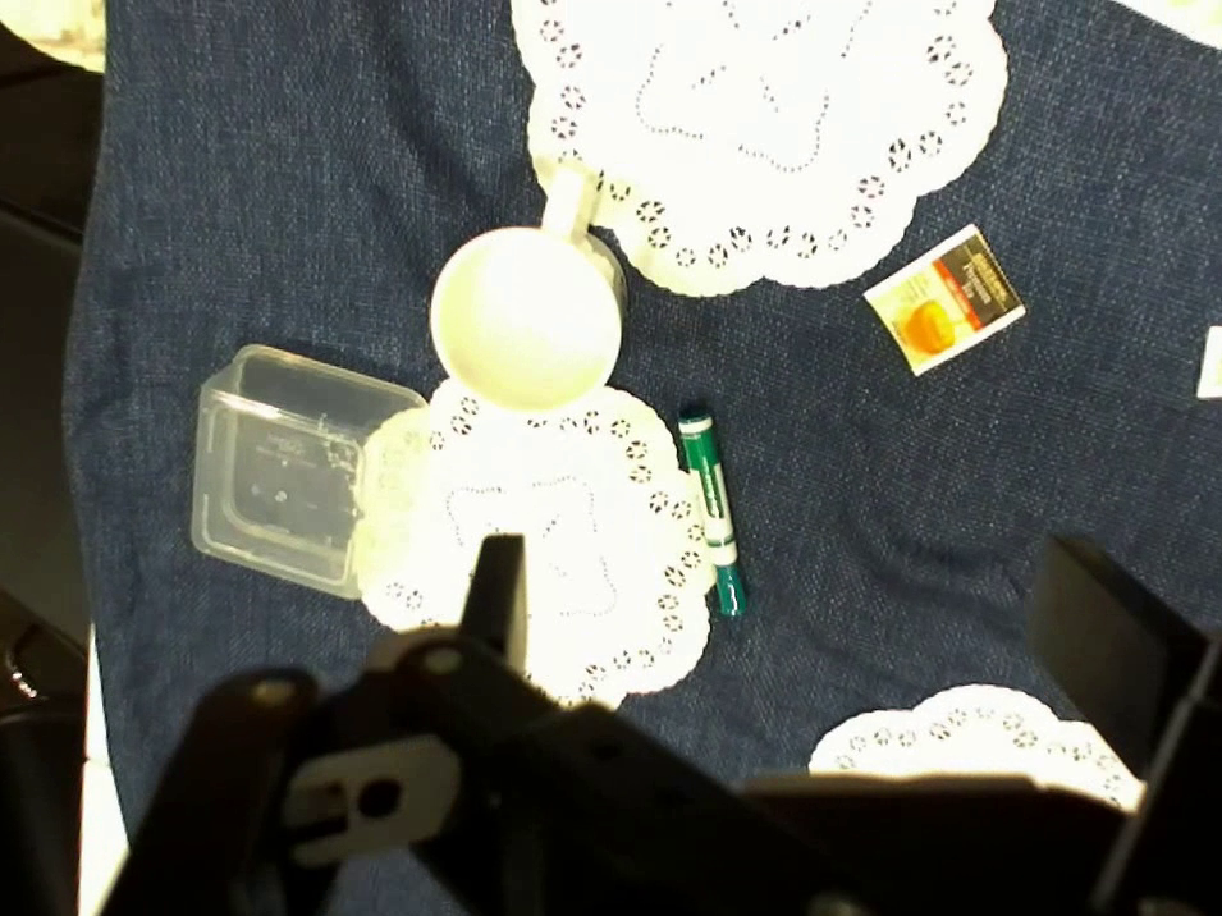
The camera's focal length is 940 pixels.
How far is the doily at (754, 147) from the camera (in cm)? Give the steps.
Physical span ≈ 23.3 cm
Endpoints: (529, 147), (983, 147)
Span in the image = 983 − 529 = 454 px
Depth = focal length × physical span ÷ span in the image = 940 × 23.3 ÷ 454 = 48.2 cm
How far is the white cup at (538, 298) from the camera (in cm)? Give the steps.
Physical span ≈ 9.1 cm
Endpoints: (486, 233), (605, 382)
Span in the image = √((605 − 486)² + (382 − 233)²) = 191 px
Depth = focal length × physical span ÷ span in the image = 940 × 9.1 ÷ 191 = 44.8 cm
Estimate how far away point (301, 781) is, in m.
0.10
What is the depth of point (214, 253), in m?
0.57
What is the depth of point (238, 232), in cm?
56.4
